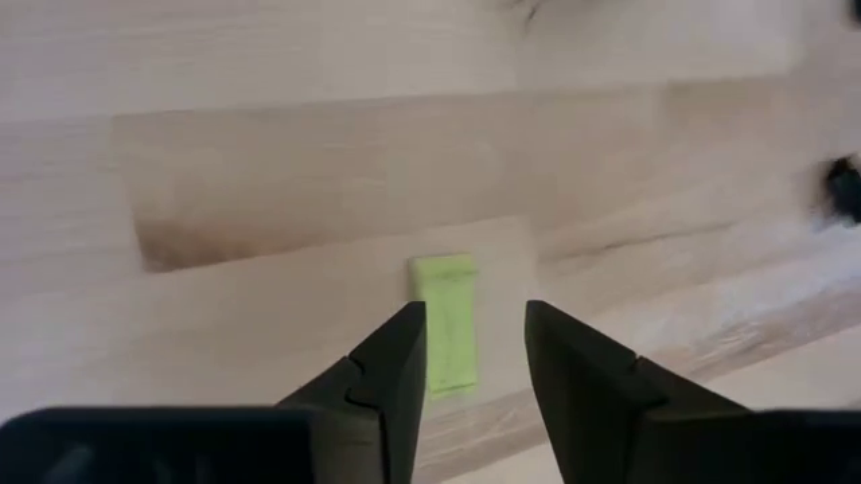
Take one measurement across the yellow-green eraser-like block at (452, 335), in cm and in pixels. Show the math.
Physical size ~ 5.0 cm
Edges: (442, 257), (460, 392)
Apparent size = sqrt((460 - 442)**2 + (392 - 257)**2) = 136 px
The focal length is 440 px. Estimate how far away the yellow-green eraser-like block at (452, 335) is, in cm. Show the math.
Depth = focal length * physical size / apparent size = 440 * 5.0 / 136 = 16.2 cm
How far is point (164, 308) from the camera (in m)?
0.129
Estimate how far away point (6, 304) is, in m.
0.117
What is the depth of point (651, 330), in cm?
19.1
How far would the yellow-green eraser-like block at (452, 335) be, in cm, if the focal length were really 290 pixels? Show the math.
Depth = focal length * physical size / apparent size = 290 * 5.0 / 136 = 10.7 cm
